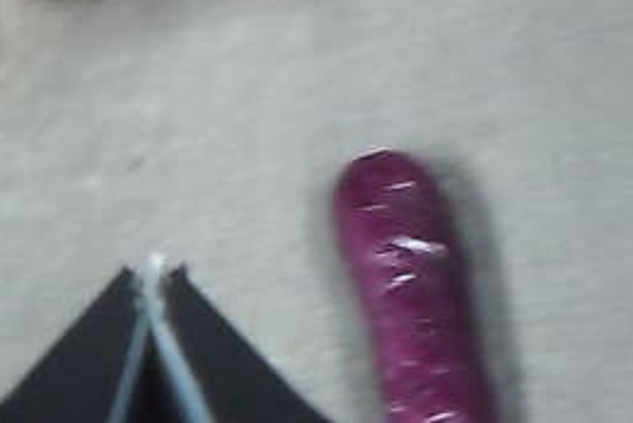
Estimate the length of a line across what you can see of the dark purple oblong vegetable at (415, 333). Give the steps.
Real span ~ 3.2 cm
Opposite edges: (376, 344), (472, 318)
Span in the image = sqrt((472 - 376)**2 + (344 - 318)**2) = 99 px
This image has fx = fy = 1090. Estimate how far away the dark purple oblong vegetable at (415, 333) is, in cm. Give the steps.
Depth = focal length * real span / span in the image = 1090 * 3.2 / 99 = 35.2 cm
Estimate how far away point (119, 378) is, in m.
0.100
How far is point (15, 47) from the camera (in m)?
0.574
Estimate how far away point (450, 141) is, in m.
0.417
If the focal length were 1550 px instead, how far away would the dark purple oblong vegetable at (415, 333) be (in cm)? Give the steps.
Depth = focal length * real span / span in the image = 1550 * 3.2 / 99 = 50.1 cm
